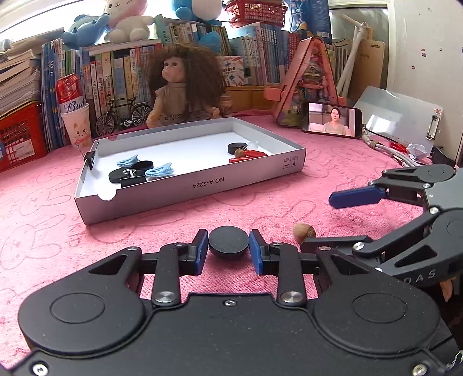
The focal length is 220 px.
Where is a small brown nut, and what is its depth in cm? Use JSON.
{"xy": [304, 231], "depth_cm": 17.7}
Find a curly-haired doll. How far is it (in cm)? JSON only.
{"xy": [185, 86], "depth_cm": 47.2}
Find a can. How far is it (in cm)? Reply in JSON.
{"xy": [71, 93], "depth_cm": 35.6}
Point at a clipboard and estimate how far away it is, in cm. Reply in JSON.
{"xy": [399, 115], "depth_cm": 50.2}
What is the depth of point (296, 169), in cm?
30.0
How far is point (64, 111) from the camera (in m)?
0.367
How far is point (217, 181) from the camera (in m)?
0.244
